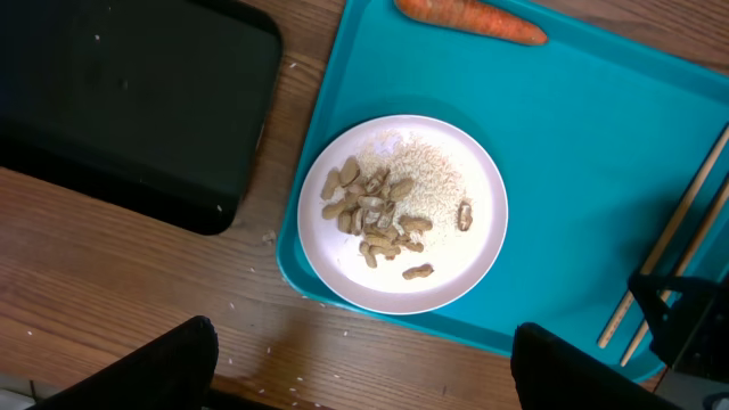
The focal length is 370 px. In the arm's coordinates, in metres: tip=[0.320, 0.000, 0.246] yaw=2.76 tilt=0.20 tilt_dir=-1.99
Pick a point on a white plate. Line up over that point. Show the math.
White plate: pixel (376, 288)
Spot straight below the gripper: (363, 175)
Error right in the picture ≈ 0.013 m
Error up in the picture ≈ -0.114 m
Picture right, in the arm's axes = (cos(yaw), sin(yaw)) = (cos(2.76), sin(2.76)) = (-0.928, 0.372)
Picture up, in the arm's axes = (-sin(yaw), cos(yaw)) = (-0.372, -0.928)
Move = error right × picture right + error up × picture up = 0.013 × (-0.928, 0.372) + (-0.114) × (-0.372, -0.928) = (0.030, 0.111) m
Target = tip + move = (0.320, 0.000) + (0.030, 0.111) = (0.350, 0.111) m
Distance to move = √(0.030² + 0.111²) = 0.115 m
Already lined up (within 0.02 m)? 0.115 ≥ 0.02, so no
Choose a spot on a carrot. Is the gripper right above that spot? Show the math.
Carrot: pixel (469, 16)
Spot straight below the gripper: (363, 175)
Error right in the picture ≈ 0.080 m
Error up in the picture ≈ 0.126 m
Picture right, in the arm's axes = (cos(yaw), sin(yaw)) = (cos(2.76), sin(2.76)) = (-0.928, 0.372)
Picture up, in the arm's axes = (-sin(yaw), cos(yaw)) = (-0.372, -0.928)
Move = error right × picture right + error up × picture up = 0.080 × (-0.928, 0.372) + 0.126 × (-0.372, -0.928) = (-0.121, -0.087) m
Target = tip + move = (0.320, 0.000) + (-0.121, -0.087) = (0.199, -0.087) m
Distance to move = √((-0.121)² + (-0.087)²) = 0.149 m
Lined up (within 0.02 m)? 0.149 ≥ 0.02, so no
